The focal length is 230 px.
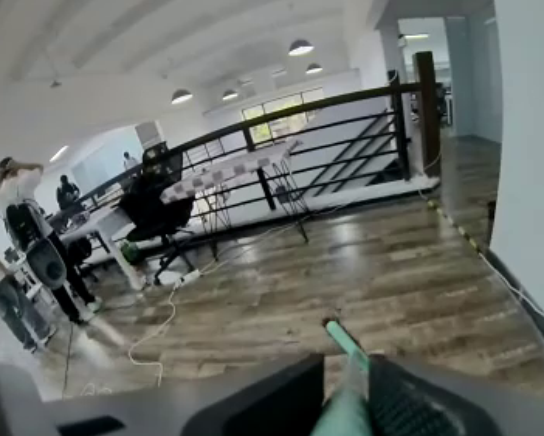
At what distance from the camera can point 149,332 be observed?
1.605 metres

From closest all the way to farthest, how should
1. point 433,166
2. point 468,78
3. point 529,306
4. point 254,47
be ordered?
1. point 529,306
2. point 433,166
3. point 468,78
4. point 254,47

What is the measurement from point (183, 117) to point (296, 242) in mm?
6147

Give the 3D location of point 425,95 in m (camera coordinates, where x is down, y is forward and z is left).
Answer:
(-1.125, 1.635, -1.255)

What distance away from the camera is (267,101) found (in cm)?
635.1

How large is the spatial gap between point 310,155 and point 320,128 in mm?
333

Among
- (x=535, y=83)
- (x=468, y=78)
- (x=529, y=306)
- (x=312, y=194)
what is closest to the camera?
(x=535, y=83)

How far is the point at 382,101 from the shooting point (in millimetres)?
2021

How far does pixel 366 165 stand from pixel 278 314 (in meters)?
1.817

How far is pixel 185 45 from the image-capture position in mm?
4981

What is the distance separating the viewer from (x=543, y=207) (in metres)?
0.492

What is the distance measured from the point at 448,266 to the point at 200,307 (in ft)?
5.445

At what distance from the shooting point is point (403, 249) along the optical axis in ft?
4.464

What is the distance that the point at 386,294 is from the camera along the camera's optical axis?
3.607 feet

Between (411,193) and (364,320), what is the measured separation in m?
1.487

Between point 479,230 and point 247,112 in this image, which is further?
point 247,112

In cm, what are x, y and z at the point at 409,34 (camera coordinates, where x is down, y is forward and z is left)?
(-343.6, 318.7, -220.0)

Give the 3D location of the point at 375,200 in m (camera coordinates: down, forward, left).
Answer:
(-0.176, 2.074, -0.971)

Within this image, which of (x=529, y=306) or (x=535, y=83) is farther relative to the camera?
(x=529, y=306)

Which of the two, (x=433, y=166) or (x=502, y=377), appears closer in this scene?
(x=502, y=377)

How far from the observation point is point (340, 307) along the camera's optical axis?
1160 mm

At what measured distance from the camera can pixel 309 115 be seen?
7.087ft

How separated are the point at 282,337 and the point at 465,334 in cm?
89.3
